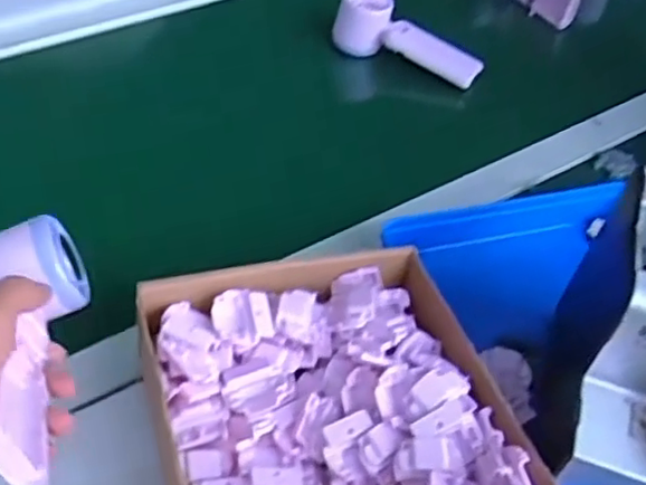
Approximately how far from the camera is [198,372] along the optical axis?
41.8 centimetres

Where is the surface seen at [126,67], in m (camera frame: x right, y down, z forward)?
(-0.246, -0.218, 0.907)

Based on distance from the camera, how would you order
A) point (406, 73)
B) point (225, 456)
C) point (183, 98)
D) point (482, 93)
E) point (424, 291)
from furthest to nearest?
point (482, 93) → point (183, 98) → point (406, 73) → point (424, 291) → point (225, 456)

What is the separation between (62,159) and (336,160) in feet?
1.14

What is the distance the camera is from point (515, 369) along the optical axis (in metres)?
0.50

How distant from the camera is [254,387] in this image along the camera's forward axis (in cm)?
42.9

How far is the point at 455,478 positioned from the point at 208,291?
189mm

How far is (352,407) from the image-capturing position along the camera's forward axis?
0.43 metres

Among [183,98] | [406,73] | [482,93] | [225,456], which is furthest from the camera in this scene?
[482,93]

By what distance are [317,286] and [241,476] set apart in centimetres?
14.3

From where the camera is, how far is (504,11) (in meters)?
0.98

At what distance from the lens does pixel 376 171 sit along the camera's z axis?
0.86 meters

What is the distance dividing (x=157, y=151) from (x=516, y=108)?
1.616 feet

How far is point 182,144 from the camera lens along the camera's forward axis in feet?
3.04

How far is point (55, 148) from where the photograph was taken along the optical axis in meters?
0.90

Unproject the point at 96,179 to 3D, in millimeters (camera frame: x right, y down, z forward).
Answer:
(-291, -81, 919)

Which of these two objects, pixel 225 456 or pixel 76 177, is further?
pixel 76 177

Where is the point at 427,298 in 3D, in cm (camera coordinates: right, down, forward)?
(6.9, 3.8, 48.8)

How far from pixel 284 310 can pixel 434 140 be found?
1.389ft

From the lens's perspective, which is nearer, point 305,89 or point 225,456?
point 225,456

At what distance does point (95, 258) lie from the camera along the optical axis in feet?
3.03

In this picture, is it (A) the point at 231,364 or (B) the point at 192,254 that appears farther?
(B) the point at 192,254

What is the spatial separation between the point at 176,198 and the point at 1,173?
216 mm
